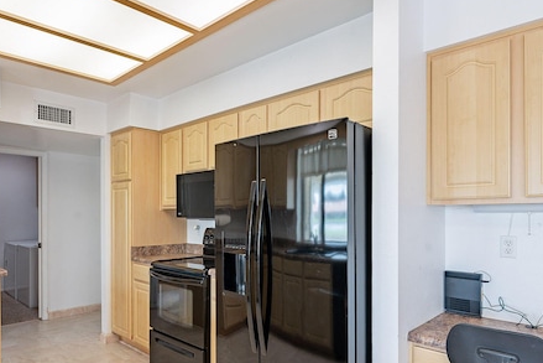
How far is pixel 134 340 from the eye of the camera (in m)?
3.72

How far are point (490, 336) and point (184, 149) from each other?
3.02 meters

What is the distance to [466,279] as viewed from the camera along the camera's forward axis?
2.24 metres

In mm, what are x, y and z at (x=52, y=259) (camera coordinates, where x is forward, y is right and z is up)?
(4890, -3001, -1070)

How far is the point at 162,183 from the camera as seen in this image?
161 inches

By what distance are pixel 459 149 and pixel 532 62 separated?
50cm

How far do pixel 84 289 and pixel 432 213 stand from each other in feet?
16.2

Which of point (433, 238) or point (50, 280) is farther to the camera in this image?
point (50, 280)

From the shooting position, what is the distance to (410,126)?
2031mm

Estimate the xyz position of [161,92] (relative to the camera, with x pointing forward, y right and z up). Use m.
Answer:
(3.90, -1.15, 0.91)

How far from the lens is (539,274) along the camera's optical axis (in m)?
2.07

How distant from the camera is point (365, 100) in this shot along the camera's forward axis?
7.87 ft

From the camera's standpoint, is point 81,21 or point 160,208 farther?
point 160,208

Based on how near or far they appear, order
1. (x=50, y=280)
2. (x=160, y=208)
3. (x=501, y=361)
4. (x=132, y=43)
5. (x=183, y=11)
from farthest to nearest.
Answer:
1. (x=50, y=280)
2. (x=160, y=208)
3. (x=132, y=43)
4. (x=183, y=11)
5. (x=501, y=361)

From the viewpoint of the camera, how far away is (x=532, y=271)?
2.09 metres

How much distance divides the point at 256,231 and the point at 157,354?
201 centimetres

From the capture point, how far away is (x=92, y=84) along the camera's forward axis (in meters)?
3.61

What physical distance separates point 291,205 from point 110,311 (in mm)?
3101

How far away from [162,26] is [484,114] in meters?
1.98

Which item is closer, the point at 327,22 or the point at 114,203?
the point at 327,22

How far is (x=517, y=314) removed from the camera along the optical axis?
2103 mm

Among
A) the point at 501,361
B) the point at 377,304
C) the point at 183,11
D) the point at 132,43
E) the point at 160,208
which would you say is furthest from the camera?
the point at 160,208

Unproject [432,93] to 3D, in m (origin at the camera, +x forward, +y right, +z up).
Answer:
(2.22, 0.89, 0.48)
